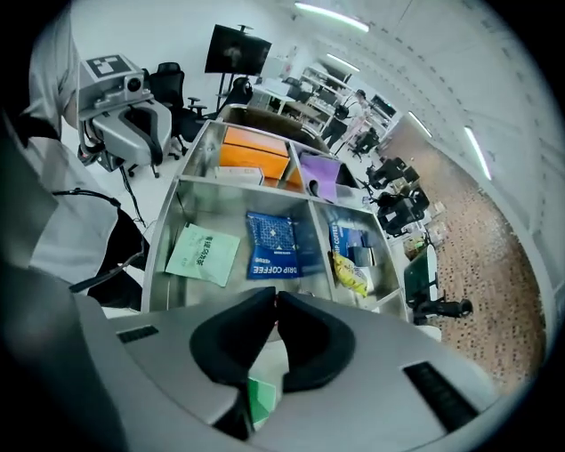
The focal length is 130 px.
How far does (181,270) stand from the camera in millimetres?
160

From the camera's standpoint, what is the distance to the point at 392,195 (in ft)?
5.61

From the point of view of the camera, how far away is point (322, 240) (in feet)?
0.68

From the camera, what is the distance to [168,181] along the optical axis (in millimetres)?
1218

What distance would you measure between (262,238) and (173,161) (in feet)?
6.44

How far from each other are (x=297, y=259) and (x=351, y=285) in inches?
4.56

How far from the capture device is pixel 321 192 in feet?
0.86

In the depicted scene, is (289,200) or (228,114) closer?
(289,200)

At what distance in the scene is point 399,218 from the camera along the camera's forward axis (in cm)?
158.6

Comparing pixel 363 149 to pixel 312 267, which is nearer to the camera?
pixel 312 267

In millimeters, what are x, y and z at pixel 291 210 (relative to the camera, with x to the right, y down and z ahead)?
(18, -31, 267)

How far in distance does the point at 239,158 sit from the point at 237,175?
1.71 inches

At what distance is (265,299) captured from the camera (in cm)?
9.2

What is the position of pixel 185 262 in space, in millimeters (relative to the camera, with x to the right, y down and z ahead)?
(-144, 54, 170)

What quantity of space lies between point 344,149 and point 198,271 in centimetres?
491.2

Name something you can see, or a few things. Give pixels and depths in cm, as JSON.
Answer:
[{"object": "blue drip coffee packet", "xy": [274, 245], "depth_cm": 24.6}, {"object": "pale green packet", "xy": [205, 253], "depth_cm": 19.3}]

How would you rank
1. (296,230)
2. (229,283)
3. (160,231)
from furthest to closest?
1. (296,230)
2. (229,283)
3. (160,231)

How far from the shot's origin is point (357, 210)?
304mm
